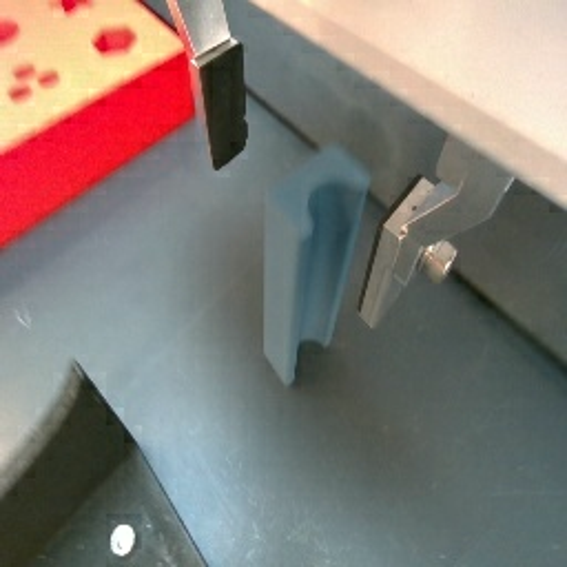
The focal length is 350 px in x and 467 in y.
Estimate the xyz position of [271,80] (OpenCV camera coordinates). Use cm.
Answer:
(-0.5, -13.9, 31.4)

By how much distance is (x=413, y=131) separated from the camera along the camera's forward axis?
0.250 metres

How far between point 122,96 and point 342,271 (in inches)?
7.83

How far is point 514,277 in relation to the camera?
0.220 meters

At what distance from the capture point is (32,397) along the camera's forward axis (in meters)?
0.197

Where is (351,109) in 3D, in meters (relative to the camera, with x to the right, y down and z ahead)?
(0.059, -0.104, 0.274)

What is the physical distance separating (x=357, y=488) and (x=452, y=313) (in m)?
0.112

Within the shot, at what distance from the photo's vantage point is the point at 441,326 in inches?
8.93

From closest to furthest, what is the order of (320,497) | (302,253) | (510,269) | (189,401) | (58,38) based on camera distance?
(302,253) → (320,497) → (189,401) → (510,269) → (58,38)

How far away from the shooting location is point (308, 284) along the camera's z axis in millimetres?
184

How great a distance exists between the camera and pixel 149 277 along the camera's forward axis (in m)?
0.236

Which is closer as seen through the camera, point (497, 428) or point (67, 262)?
point (497, 428)

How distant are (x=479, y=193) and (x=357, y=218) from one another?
64mm

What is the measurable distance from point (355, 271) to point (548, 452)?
13.5 centimetres

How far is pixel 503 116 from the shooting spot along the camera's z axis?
0.205ft

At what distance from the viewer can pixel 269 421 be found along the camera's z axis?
196 millimetres

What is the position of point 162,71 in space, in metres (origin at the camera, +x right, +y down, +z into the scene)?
(-0.090, -0.126, 0.272)

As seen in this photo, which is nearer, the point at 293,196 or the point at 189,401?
the point at 293,196

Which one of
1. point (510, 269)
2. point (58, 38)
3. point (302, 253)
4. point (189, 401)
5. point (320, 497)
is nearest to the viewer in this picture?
point (302, 253)

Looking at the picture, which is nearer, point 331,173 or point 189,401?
point 331,173

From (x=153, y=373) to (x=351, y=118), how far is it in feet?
0.669

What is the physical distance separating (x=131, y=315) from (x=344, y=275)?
5.44 inches

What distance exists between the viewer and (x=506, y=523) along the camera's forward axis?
17.6 cm
